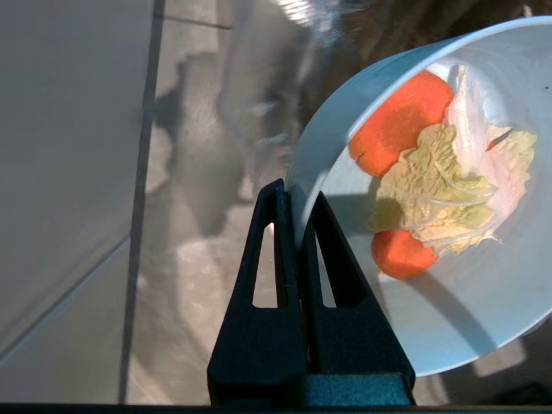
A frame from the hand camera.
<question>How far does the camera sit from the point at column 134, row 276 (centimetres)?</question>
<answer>51.9</answer>
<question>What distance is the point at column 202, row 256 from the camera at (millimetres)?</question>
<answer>521</answer>
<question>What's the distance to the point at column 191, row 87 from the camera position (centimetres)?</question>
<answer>47.1</answer>
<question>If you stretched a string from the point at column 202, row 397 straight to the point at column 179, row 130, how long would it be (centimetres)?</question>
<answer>41.4</answer>
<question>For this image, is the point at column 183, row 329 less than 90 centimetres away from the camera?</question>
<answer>yep</answer>
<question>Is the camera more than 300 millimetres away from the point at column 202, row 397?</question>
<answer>yep</answer>
